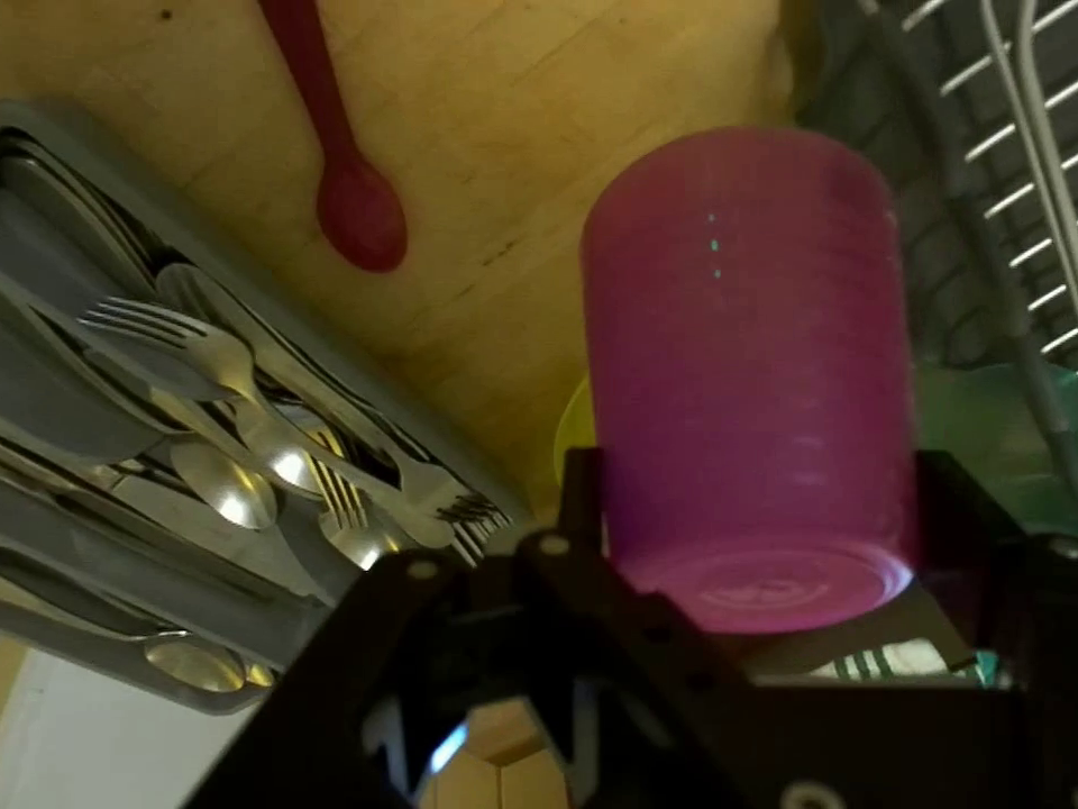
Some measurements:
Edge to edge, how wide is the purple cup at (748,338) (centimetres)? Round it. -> Approximately 6 centimeters.
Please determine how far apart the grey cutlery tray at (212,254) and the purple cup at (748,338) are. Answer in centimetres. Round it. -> Approximately 23 centimeters.
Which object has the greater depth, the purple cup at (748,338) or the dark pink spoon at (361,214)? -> The dark pink spoon.
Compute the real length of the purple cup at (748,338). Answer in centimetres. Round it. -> Approximately 10 centimeters.
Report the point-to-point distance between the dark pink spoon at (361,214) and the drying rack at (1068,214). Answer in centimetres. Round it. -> Approximately 25 centimeters.
